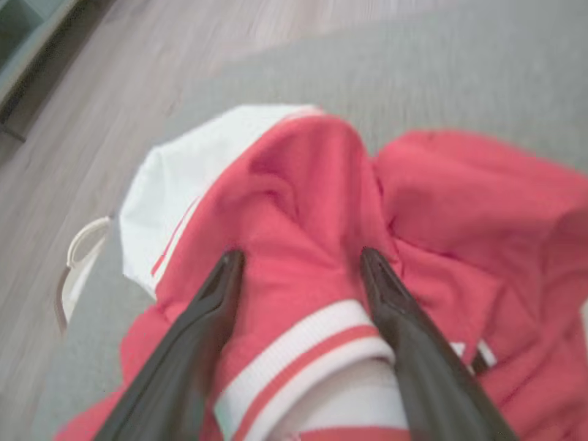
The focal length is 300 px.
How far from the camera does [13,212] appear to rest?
3.483 feet

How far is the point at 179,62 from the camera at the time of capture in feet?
3.507

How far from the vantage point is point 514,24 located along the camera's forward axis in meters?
0.160

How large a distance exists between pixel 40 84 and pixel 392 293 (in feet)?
6.739

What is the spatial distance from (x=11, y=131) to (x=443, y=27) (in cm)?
167.4

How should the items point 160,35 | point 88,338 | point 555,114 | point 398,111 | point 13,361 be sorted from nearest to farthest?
point 555,114 → point 398,111 → point 88,338 → point 13,361 → point 160,35

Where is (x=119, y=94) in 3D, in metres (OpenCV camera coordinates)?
(-0.650, -0.473, 1.134)

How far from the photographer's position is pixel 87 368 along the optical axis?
17.0cm

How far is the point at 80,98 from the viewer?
124.7 cm

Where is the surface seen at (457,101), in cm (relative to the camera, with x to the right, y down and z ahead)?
(8.0, -5.8, 14.5)

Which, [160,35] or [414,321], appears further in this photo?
[160,35]

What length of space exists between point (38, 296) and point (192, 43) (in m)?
0.954

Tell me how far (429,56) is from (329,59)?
0.066 metres

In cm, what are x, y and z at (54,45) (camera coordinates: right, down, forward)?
(-133.6, -98.0, 167.3)

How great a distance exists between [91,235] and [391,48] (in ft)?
2.062

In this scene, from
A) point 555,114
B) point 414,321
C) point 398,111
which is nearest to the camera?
point 414,321

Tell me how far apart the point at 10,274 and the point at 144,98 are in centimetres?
71.1

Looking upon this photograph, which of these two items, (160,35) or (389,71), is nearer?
(389,71)

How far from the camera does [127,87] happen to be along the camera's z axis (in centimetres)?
113.0

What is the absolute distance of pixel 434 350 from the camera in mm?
65

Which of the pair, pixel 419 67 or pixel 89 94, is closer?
pixel 419 67

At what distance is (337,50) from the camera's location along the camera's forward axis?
20.8cm

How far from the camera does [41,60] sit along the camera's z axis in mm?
1638
